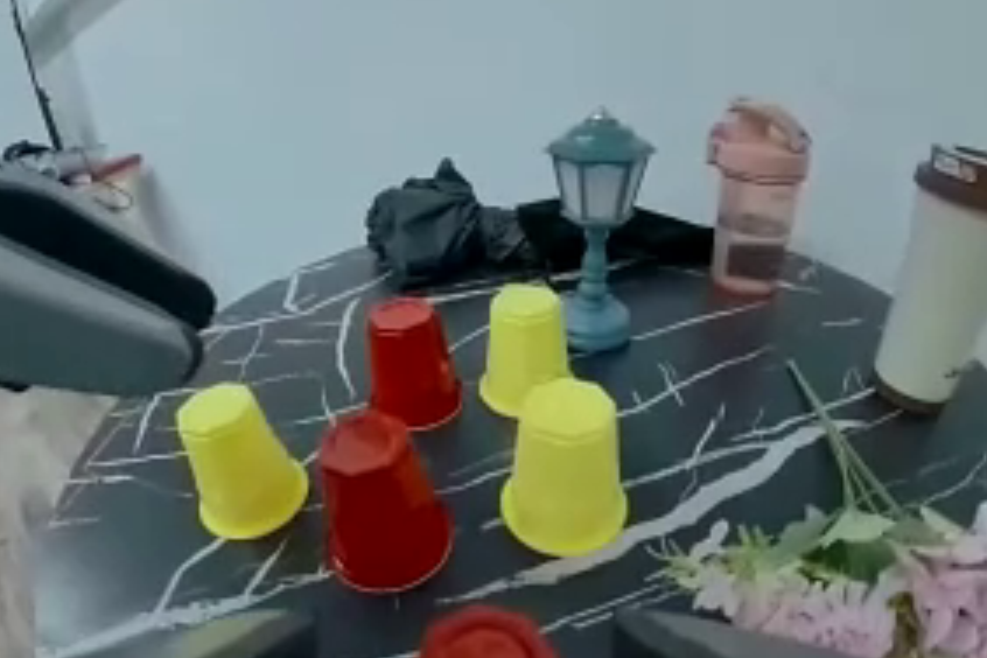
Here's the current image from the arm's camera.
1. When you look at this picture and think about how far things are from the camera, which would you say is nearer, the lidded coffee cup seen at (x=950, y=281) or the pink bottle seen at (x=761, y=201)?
the lidded coffee cup
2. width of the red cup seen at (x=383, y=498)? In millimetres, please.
approx. 56 mm
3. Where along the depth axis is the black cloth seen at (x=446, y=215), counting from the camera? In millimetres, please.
approx. 585 mm
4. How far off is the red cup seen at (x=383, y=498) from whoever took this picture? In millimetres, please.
approx. 250 mm
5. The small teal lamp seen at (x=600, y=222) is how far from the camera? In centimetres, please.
approx. 39.1 cm
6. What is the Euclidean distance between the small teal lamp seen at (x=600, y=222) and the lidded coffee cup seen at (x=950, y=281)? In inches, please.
approx. 10.1 in
